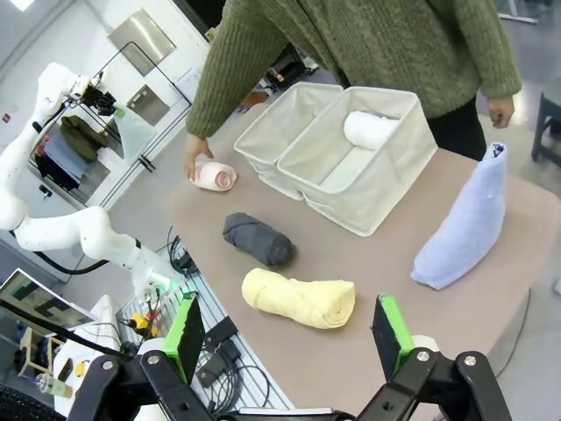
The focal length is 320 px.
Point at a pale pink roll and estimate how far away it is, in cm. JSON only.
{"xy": [213, 175], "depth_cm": 96.2}
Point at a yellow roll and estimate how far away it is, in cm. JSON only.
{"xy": [322, 304], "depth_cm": 50.0}
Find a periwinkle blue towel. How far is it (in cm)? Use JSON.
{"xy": [468, 232], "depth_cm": 41.5}
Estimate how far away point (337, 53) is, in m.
0.679
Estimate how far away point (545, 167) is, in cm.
126.6
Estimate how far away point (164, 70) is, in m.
3.866
